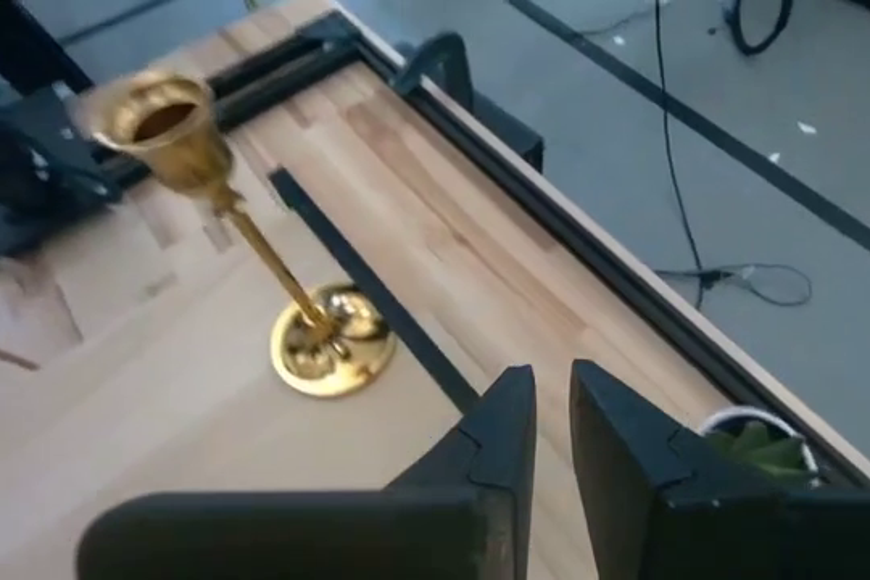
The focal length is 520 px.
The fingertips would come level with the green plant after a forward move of 163 mm.
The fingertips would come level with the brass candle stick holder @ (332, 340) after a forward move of 147 mm.
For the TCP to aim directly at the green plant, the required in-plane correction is 137 mm right and 141 mm down.
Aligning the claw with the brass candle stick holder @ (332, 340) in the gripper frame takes 100 mm left and 62 mm down.
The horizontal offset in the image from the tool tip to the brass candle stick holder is 100 mm left.
